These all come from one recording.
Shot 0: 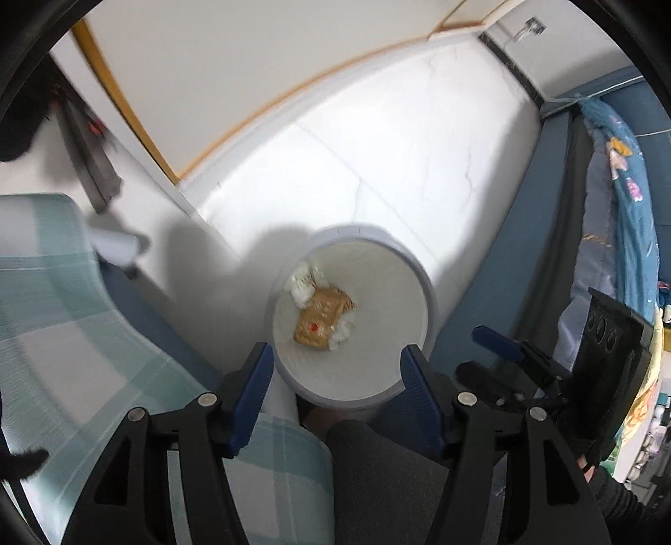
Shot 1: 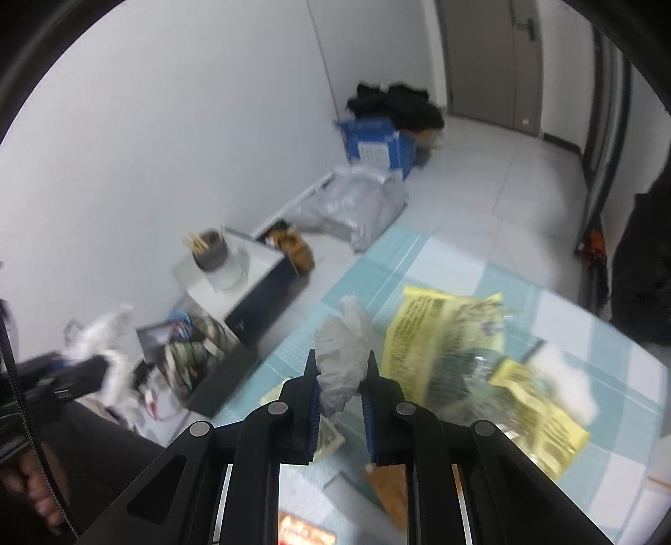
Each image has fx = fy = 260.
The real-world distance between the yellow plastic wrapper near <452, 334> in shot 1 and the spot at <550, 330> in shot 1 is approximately 12 cm.
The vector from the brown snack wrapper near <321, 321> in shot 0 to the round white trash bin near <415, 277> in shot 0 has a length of 20 cm.
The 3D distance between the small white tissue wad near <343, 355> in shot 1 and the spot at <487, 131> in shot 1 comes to 219 cm.
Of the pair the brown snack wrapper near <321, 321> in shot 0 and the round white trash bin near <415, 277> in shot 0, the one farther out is the brown snack wrapper.
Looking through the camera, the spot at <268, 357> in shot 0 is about 11 cm away.
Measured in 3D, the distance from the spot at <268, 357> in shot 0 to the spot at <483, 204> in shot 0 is 72 cm.
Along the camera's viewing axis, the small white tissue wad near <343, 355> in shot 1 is 10 cm out.
